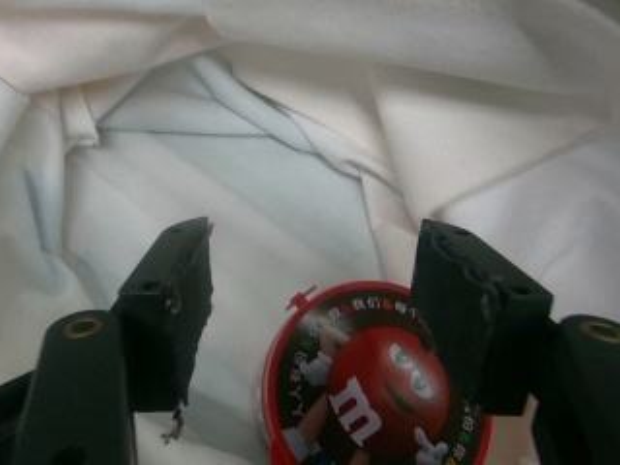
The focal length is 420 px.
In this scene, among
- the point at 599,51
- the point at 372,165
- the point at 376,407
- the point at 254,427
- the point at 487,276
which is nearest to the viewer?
the point at 487,276

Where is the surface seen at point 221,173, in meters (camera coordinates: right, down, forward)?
(-0.047, -0.031, 0.218)

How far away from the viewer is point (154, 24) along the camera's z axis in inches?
6.37

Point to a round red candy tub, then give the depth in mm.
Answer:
[369,388], 117 mm

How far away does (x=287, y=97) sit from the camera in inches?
8.57

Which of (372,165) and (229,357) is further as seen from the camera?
(372,165)

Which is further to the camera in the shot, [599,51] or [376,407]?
[599,51]

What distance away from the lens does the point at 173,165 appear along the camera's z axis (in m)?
0.21

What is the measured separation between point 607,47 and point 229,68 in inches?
6.30

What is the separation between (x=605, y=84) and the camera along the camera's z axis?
0.480 feet

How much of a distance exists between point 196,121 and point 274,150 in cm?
4.4

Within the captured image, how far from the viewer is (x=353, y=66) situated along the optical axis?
7.94 inches

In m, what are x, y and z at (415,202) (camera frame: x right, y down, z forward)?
(0.043, -0.012, 0.179)

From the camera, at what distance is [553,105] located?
16.0 centimetres

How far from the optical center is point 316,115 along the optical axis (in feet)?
0.71

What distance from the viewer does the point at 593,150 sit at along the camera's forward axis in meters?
0.16

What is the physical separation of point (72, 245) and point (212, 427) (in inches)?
4.14

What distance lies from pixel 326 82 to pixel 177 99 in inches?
3.10
